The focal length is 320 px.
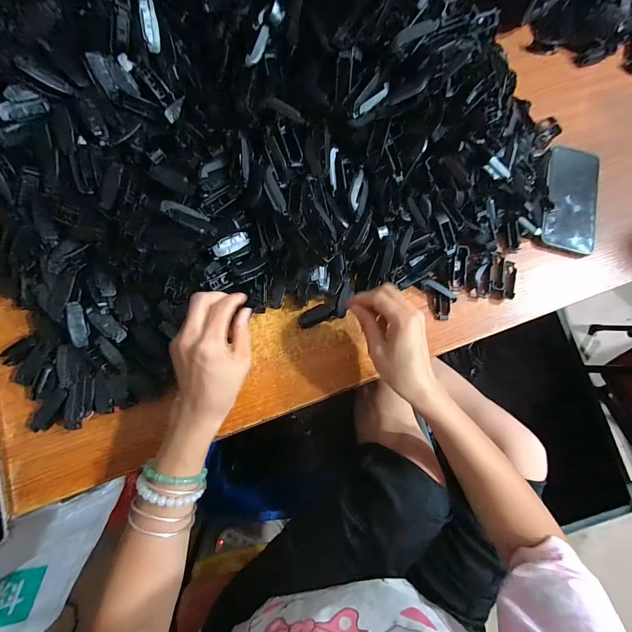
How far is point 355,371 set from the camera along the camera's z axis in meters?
0.40

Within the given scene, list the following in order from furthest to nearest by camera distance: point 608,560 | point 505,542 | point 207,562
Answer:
1. point 608,560
2. point 207,562
3. point 505,542

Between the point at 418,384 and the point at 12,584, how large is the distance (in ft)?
2.67

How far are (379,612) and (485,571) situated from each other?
0.22m

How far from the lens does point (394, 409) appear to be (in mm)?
419

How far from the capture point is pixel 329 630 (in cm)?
24.5

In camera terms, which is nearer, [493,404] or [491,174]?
[491,174]

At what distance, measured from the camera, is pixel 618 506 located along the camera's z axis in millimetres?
672

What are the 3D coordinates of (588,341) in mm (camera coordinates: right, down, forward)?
(891, 82, 1048)

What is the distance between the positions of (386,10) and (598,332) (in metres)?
1.18

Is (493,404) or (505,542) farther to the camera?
(493,404)

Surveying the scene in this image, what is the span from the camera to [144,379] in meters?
0.36

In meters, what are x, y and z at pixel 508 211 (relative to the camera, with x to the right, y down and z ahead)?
(0.264, -0.143, 0.437)

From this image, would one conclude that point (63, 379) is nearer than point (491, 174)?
Yes

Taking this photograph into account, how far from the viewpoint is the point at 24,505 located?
0.34 metres

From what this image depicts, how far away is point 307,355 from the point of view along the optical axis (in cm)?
39.7

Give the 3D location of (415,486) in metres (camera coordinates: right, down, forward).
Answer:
(0.103, 0.176, 0.331)

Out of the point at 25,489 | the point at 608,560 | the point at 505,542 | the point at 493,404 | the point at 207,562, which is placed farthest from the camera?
the point at 608,560

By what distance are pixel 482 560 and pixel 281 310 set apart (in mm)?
398

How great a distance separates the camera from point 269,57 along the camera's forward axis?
13.42 inches

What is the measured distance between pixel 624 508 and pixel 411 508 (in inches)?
26.41

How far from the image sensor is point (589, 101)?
49.2 centimetres

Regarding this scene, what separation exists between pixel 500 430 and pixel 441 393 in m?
0.19
